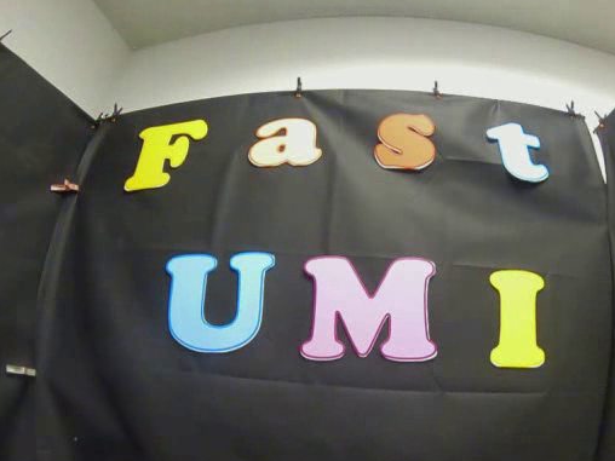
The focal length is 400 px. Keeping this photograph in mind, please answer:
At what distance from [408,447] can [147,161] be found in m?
1.528

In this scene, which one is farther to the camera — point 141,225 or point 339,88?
point 339,88

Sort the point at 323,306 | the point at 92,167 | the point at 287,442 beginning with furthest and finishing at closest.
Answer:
the point at 92,167 > the point at 323,306 > the point at 287,442

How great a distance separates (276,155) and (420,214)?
58.5 centimetres

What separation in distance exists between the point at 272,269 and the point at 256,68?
1.288 m

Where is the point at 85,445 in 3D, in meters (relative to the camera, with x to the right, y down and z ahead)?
(-0.788, 0.747, 0.992)

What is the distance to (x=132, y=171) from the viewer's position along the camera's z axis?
1541 millimetres

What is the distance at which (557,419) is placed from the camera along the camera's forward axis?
2.720ft

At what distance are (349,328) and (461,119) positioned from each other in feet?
3.498

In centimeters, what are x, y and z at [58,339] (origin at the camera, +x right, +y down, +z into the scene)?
(-91.2, 37.3, 118.2)

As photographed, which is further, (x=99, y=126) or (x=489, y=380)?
(x=99, y=126)

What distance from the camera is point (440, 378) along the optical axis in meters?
0.939

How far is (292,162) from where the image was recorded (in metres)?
1.437

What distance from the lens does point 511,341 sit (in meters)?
0.971

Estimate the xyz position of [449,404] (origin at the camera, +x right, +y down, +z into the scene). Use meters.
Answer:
(0.373, 0.513, 0.895)

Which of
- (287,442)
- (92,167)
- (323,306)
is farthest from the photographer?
(92,167)

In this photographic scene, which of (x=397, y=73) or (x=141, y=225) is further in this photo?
(x=397, y=73)

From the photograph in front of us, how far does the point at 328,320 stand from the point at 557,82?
1.726 metres

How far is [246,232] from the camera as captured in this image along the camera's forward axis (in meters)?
1.282

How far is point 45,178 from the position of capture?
4.725ft

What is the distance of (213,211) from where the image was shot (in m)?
1.350

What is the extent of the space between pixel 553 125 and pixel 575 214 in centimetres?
52.5

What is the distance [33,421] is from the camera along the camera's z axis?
1.016m
